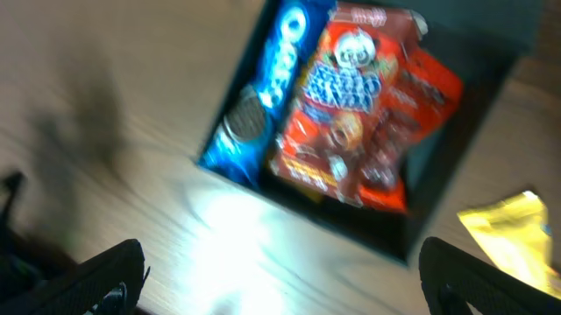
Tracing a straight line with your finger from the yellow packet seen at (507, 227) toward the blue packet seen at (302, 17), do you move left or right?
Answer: left
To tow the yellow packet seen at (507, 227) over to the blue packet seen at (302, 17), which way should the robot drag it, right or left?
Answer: left
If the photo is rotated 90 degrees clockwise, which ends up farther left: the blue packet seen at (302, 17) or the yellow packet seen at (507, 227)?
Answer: the yellow packet
